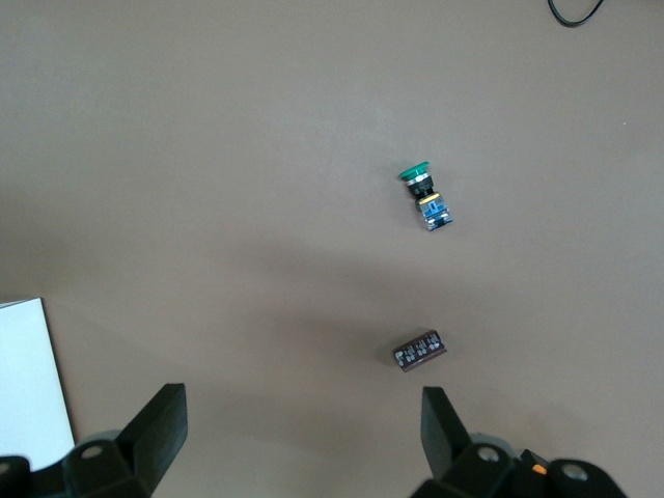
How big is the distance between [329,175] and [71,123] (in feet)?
1.13

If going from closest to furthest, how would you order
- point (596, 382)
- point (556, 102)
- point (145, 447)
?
point (145, 447), point (556, 102), point (596, 382)

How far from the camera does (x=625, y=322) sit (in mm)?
502

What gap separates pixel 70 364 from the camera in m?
0.56

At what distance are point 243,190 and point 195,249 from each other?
102 mm

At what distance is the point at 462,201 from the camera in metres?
0.50

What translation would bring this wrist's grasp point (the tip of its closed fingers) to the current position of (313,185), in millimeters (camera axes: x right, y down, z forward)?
(-15, -142, 344)

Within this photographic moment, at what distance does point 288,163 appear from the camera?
0.51m

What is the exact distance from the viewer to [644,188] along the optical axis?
48.0cm

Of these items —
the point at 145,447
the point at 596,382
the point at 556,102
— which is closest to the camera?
the point at 145,447

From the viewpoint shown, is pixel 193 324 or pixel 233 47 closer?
pixel 233 47

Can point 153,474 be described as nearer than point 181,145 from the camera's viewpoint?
Yes

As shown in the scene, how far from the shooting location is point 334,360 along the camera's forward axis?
1.757 ft

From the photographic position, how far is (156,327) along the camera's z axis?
0.55m

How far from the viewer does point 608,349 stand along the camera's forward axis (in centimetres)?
50.8

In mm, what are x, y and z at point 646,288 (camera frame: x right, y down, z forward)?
(389, 48, 495)

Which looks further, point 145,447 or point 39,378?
point 39,378

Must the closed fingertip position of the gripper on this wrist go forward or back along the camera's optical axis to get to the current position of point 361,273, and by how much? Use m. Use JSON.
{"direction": "forward", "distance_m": 0.354}

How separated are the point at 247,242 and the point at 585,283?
0.43 m

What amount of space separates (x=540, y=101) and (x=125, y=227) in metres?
0.55

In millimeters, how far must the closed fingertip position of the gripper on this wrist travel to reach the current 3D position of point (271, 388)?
411

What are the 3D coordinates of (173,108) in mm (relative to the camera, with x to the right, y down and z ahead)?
(-205, -181, 508)

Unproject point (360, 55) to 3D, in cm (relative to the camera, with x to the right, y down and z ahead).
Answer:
(3.1, -23.6, 48.4)

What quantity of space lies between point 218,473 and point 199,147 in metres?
0.45

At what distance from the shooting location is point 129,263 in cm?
53.8

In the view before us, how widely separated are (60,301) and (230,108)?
355 millimetres

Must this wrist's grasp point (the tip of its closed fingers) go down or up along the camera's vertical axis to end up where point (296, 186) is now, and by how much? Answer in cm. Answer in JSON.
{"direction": "up", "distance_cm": 14.1}
